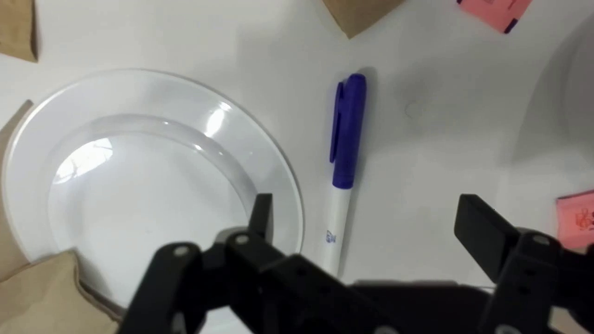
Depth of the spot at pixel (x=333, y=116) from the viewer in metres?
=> 0.194 m
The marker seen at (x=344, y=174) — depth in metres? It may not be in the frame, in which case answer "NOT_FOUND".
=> 0.195 m
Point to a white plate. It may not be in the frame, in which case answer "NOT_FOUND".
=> (x=148, y=199)
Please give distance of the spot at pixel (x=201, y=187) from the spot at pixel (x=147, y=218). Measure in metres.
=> 0.043 m
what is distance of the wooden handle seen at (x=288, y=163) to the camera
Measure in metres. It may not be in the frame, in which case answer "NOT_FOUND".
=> NOT_FOUND
